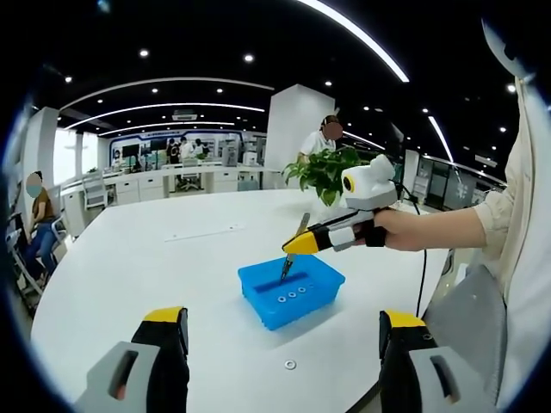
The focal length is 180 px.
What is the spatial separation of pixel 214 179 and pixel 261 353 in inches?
105.68

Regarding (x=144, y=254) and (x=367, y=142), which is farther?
(x=367, y=142)

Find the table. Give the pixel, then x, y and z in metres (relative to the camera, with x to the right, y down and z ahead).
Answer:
(172, 275), at (-0.250, 0.117, 0.333)

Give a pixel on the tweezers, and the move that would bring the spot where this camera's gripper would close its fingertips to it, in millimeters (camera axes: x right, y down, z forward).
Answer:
(287, 263), offset (0, 1, 145)

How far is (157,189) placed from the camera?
2028 mm

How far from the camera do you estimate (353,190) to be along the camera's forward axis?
247mm

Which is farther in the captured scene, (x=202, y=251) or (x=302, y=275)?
(x=202, y=251)

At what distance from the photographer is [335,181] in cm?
71.8

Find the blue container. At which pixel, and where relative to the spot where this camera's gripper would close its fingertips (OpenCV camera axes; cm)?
[284, 315], offset (-0.5, 7.9, 13.0)

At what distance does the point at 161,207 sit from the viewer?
2.427 ft

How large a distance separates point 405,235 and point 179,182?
16.732ft

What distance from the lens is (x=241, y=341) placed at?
0.223 m

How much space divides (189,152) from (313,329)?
18.055 ft

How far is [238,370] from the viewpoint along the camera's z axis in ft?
0.576

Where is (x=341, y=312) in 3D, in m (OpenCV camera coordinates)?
(0.103, 0.165, 0.294)

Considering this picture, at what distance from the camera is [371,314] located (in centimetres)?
28.6

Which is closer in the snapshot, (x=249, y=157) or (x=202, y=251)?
(x=202, y=251)

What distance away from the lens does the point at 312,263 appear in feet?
1.258

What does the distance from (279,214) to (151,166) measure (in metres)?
5.086

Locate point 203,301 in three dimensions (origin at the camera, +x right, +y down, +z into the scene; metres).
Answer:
(-0.150, 0.144, 0.286)
